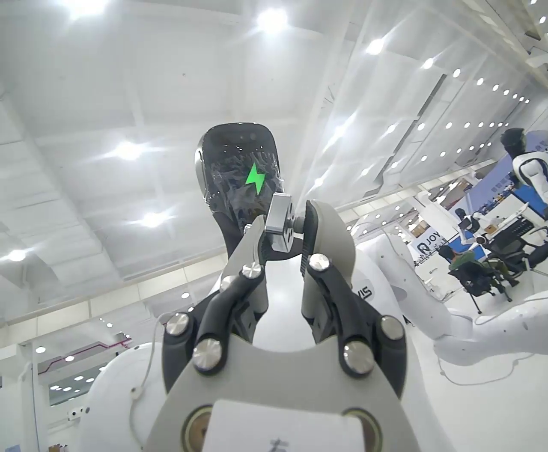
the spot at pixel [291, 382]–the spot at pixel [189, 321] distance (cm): 4.0
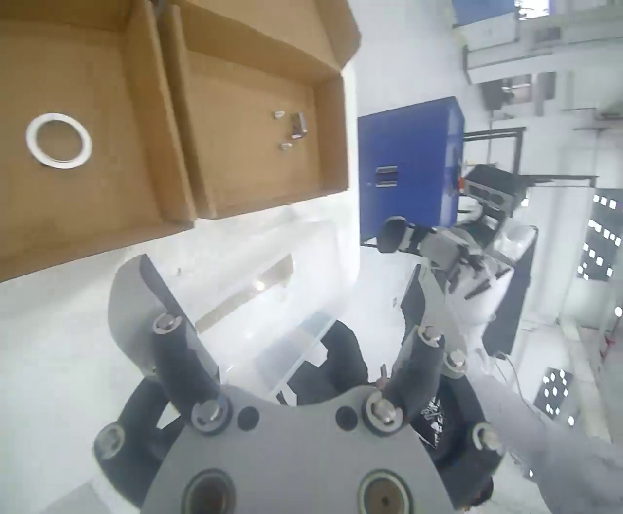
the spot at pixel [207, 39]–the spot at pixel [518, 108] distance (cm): 645.1
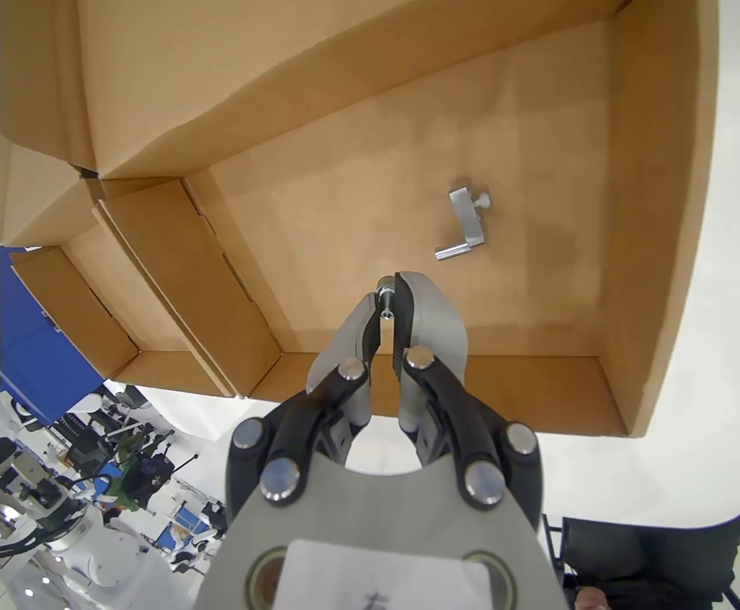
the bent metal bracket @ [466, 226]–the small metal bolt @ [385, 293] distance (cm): 6.8
